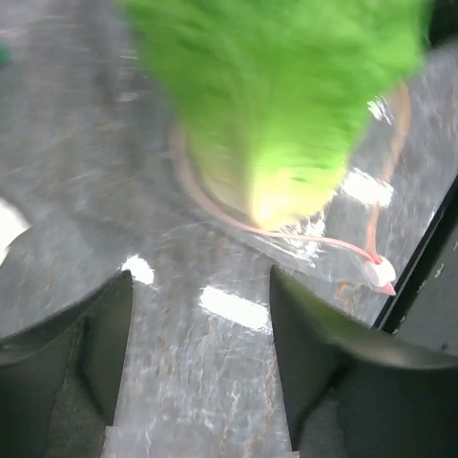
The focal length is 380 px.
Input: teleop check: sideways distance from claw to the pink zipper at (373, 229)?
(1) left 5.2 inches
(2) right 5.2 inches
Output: 2
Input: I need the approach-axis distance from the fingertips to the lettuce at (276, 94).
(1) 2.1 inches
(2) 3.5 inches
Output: 1
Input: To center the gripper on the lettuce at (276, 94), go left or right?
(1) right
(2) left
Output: 1
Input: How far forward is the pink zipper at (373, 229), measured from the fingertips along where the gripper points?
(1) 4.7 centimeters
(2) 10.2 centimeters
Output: 2
